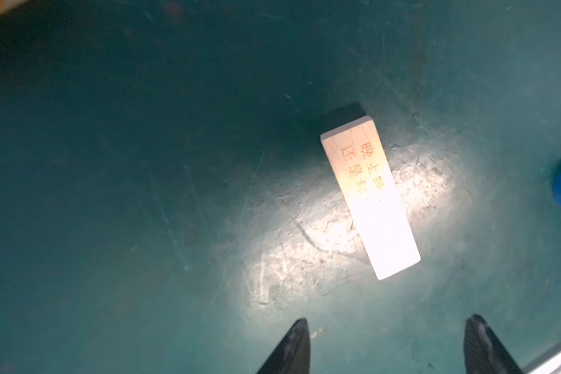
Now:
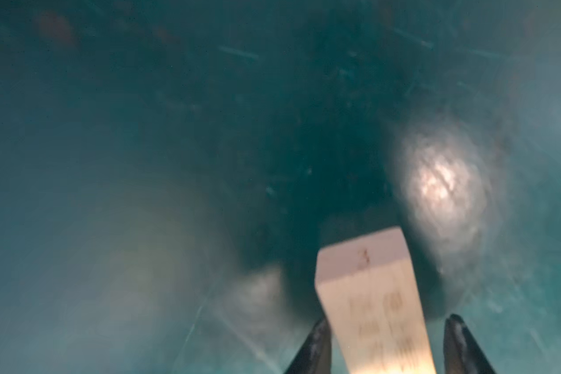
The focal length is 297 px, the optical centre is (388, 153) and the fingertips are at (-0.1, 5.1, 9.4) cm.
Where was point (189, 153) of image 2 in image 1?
[243, 75]
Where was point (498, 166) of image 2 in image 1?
[419, 71]
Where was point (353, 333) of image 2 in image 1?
[346, 168]
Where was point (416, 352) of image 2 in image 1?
[386, 186]
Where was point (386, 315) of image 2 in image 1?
[364, 160]
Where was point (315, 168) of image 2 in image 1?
[313, 80]
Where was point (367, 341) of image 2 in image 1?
[356, 178]
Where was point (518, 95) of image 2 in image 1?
[422, 26]
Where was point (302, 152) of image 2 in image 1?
[305, 71]
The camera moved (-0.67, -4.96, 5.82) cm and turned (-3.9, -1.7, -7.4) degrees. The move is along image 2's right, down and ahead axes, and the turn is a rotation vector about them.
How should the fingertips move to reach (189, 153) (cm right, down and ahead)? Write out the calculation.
In image 1: (243, 75)
Lens distortion: small
Corrected for the turn = (243, 75) rotated by (3.9, 1.7, 7.4) degrees = (263, 36)
Shift in y = 36 − 153 = -117 px
Pixels from centre = 36 − 153 = -117 px
Depth = (focal length × move down − pixels from centre × move ahead) / shift = (297 × (-4.96) − (-117) × 5.82) / (-117) = (-1473.12 − (-680.94)) / (-117) = -792.18 / (-117) = 6.8 cm
Right of the camera = (x − centre x) × depth / focal length = (189 − 388) × 6.8 / 297 = -4.6 cm
Down from the camera = (y − centre y) × depth / focal length = (153 − 153) × 6.8 / 297 = 0.0 cm
From the fingertips = (right, down, depth) − fingertips = (-4.6, 0.0, 6.8) − (-0.1, 5.1, 9.4) = (-4.5, -5.1, -2.6) cm
If I closed now, would that point be between the fingertips? no
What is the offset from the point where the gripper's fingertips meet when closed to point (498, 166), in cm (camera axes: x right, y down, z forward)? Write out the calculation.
In image 1: (419, 71)
Lens distortion: small, but non-square pixels can throw off triangulation
Depth ≈ 8.7 cm
Right of the camera = (x − centre x) × depth / focal length = (498 − 388) × 8.7 / 297 = 3.2 cm
Down from the camera = (y − centre y) × depth / focal length = (166 − 153) × 8.7 / 297 = 0.4 cm
From the fingertips = (right, down, depth) − fingertips = (3.2, 0.4, 8.7) − (-0.1, 5.1, 9.4) = (3.3, -4.7, -0.7) cm
If I closed now, would that point be between the fingertips? no
